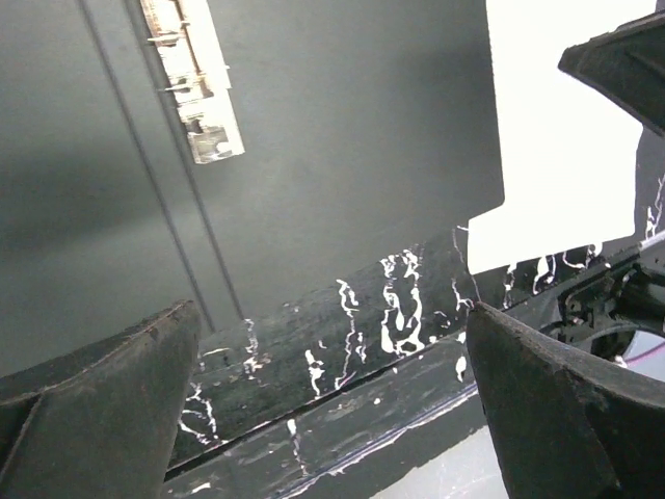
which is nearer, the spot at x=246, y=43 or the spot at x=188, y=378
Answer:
Should be the spot at x=188, y=378.
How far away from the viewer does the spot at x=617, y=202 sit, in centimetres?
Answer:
Its depth is about 44.8 centimeters.
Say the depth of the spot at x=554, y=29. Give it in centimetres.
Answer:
About 35.0 centimeters from the camera.
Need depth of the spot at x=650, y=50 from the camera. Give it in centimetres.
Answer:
About 21.7 centimeters from the camera.
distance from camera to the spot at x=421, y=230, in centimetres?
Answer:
Roughly 34.4 centimeters from the viewpoint.
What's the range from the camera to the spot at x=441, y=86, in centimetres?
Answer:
31.7 centimeters or so.
